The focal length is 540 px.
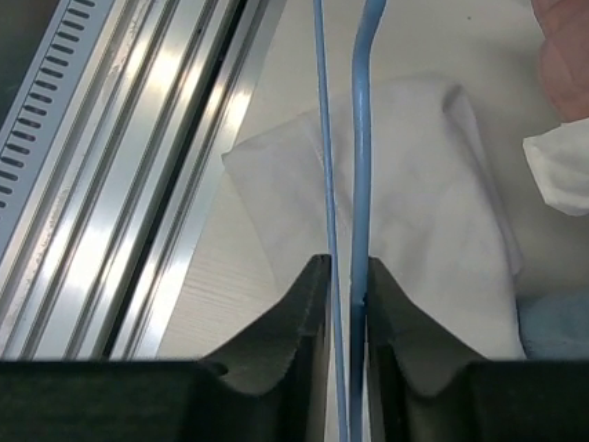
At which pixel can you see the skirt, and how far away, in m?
(422, 194), 0.408 m

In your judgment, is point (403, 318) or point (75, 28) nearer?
point (403, 318)

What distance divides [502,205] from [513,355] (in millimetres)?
128

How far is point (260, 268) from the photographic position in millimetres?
431

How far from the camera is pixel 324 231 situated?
410mm

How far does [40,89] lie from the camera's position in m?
0.445

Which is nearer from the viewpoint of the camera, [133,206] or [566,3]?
[566,3]

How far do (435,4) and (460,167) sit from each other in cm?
15.7

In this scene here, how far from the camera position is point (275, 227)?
1.347 feet

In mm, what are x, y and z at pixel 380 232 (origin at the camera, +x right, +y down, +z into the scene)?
(66, 9, 410)

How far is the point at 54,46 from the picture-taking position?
0.449 m

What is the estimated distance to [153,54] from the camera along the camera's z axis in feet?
1.473

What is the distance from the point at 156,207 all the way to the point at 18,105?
0.444 feet

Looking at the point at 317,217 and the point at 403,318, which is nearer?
the point at 403,318

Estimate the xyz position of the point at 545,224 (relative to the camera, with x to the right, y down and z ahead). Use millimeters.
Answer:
(211, 3, 435)

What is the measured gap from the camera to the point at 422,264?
1.322 ft

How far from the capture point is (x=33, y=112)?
0.443 meters

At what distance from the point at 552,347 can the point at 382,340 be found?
0.314 m
